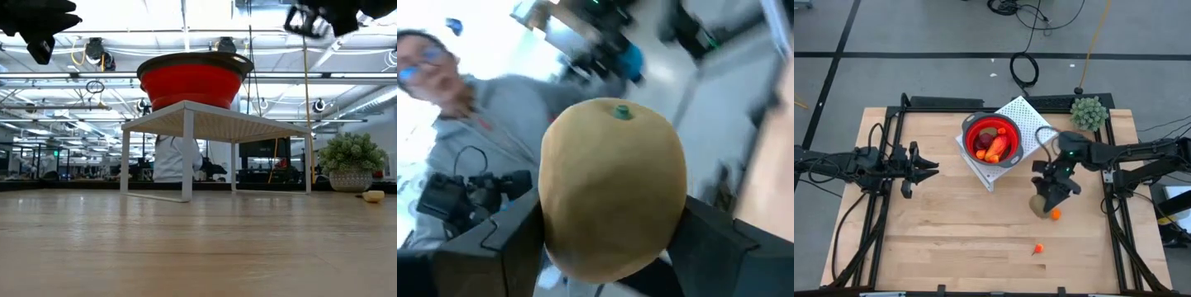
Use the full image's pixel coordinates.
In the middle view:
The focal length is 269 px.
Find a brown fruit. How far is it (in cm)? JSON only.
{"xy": [611, 198], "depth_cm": 7.7}
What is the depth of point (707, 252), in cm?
7.0
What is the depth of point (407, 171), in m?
2.486
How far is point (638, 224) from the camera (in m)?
0.080
